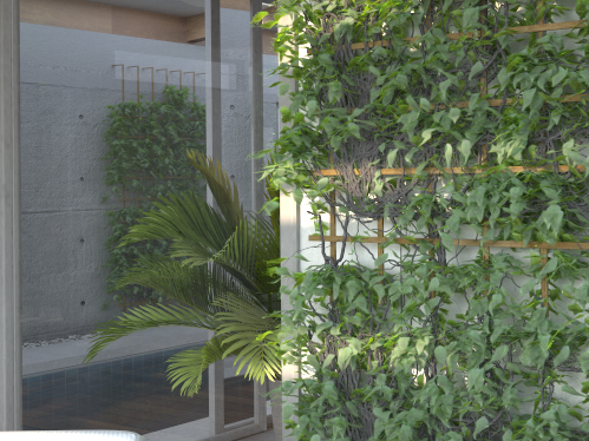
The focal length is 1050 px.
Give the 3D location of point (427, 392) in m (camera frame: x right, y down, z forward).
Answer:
(0.41, 0.53, 3.23)

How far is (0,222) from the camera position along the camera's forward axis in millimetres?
4975

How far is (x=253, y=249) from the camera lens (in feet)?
13.2

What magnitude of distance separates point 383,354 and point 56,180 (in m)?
1.98

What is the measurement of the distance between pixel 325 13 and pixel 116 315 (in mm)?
1715

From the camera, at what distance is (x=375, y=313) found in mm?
3411

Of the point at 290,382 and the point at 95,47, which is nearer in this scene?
the point at 290,382

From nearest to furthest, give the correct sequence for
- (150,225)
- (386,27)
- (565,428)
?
(565,428)
(386,27)
(150,225)

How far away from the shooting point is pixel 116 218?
14.8ft

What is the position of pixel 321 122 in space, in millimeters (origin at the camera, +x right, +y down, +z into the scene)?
(90, -326, 3457)

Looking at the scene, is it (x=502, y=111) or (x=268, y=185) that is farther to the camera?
(x=268, y=185)

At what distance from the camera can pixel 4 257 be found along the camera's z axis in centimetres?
497

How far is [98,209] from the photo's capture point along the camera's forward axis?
4.60m

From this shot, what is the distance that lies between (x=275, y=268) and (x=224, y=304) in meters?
0.52

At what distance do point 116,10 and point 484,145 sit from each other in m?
1.98

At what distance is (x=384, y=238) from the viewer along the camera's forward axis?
10.6 ft

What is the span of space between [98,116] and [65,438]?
1.69m

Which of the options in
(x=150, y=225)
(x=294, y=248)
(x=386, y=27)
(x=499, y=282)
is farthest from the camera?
(x=150, y=225)

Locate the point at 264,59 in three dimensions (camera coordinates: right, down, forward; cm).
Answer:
(-11, -61, 396)

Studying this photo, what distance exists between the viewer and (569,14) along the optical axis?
3.12 meters

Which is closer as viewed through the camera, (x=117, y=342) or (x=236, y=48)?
(x=236, y=48)

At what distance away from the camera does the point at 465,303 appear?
341cm

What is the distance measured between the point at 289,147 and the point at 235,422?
1.17m
